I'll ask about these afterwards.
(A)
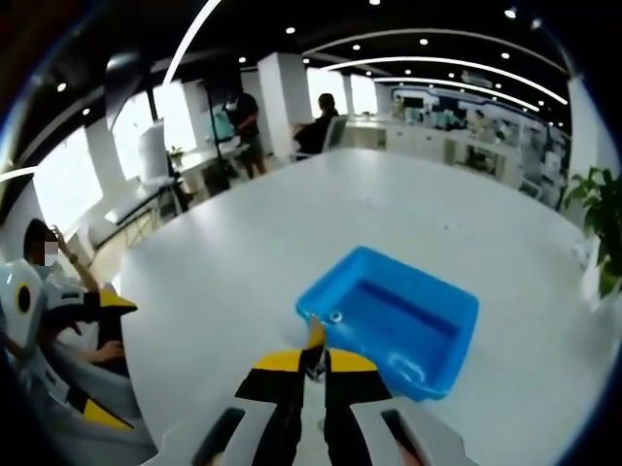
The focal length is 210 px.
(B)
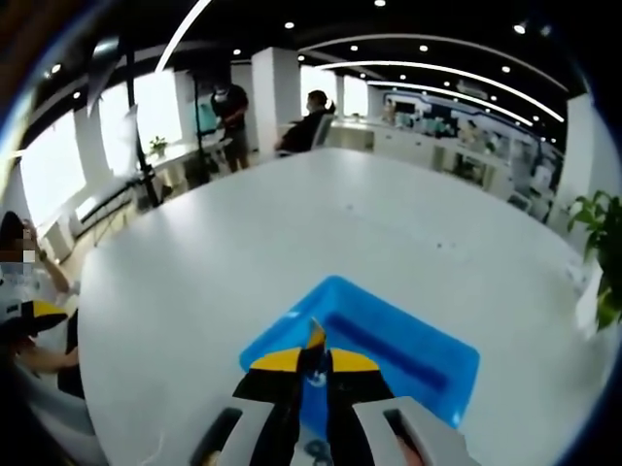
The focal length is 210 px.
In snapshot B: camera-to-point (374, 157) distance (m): 0.82
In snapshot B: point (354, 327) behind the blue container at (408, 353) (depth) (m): 0.03
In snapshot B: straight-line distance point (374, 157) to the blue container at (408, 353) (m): 0.84
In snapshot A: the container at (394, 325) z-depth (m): 0.22
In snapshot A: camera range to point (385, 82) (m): 4.24
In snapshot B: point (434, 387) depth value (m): 0.14
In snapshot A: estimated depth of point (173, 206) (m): 1.69
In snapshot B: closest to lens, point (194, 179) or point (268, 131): point (194, 179)
